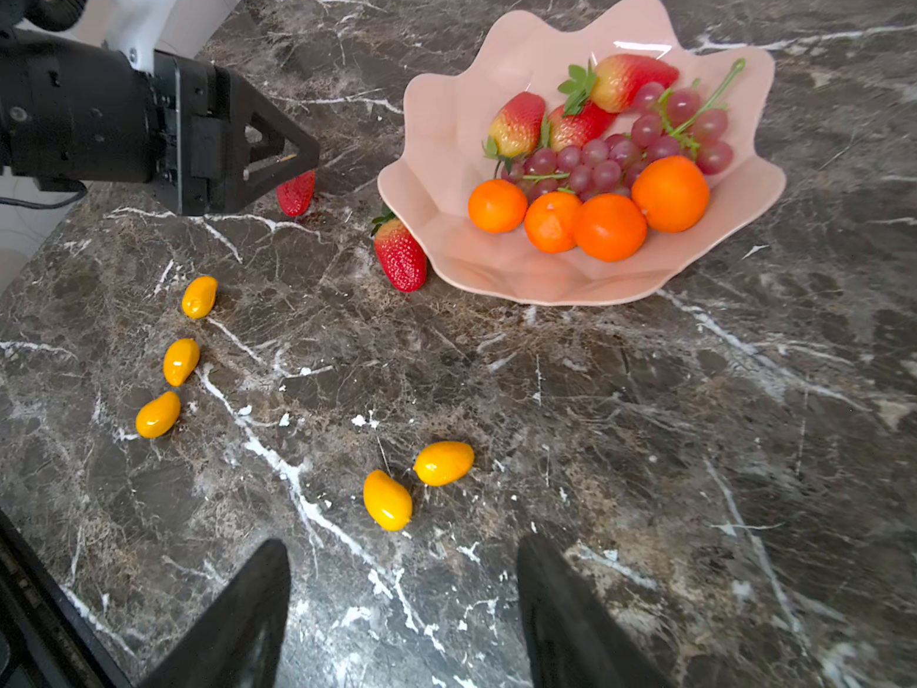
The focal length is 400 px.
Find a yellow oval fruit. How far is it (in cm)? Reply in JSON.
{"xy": [387, 498], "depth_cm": 25.2}
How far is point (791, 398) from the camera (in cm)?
23.2
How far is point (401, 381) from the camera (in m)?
0.30
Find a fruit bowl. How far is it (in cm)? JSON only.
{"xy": [496, 265], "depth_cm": 29.1}
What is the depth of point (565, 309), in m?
0.29
